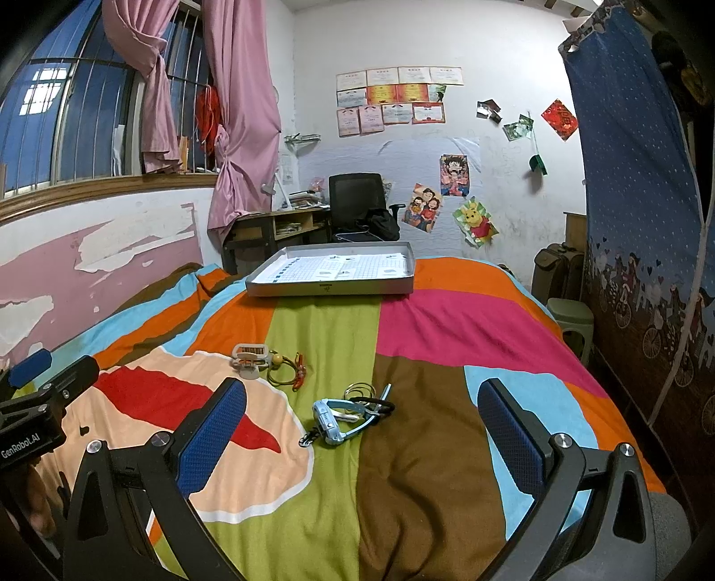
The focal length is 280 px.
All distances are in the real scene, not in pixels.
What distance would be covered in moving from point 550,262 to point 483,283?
989mm

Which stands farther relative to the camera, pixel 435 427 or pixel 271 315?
pixel 271 315

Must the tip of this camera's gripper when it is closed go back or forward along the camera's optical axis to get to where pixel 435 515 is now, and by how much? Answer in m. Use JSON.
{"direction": "forward", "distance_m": 0.047}

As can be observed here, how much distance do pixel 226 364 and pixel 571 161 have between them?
109.57 inches

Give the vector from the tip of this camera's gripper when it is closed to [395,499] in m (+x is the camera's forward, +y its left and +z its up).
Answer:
(0.074, -0.032, -0.146)

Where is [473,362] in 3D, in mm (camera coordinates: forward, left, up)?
(392, -177, -94)

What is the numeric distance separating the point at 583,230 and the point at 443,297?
1.286 meters

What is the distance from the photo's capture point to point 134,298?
32.94 inches

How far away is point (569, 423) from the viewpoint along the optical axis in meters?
0.244

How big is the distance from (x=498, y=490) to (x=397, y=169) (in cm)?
232.5

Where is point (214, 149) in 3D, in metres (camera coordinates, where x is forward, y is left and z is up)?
(1.291, 0.868, 0.913)

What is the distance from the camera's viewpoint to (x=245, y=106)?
4.375ft

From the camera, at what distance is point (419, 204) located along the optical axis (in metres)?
2.166

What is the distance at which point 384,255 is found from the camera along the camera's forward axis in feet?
2.269

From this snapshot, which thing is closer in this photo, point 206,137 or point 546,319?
point 546,319

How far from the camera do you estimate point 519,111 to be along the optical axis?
163.4cm

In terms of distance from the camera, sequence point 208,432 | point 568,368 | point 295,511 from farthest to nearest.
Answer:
point 568,368
point 295,511
point 208,432

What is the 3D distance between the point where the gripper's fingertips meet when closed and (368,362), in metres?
0.300

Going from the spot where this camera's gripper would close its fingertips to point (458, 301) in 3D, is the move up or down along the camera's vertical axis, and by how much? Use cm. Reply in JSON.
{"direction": "up", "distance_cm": 3.8}

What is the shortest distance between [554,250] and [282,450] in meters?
1.579

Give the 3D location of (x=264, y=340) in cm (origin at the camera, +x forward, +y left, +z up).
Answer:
(47.6, 17.3, -7.0)

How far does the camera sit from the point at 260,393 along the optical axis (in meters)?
0.366

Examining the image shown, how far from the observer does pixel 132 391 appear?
0.326 meters

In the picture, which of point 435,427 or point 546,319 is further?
point 546,319

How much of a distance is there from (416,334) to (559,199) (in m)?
2.327

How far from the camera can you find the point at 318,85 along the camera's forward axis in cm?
197.0

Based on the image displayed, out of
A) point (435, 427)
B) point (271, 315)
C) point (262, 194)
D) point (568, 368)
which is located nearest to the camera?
point (435, 427)
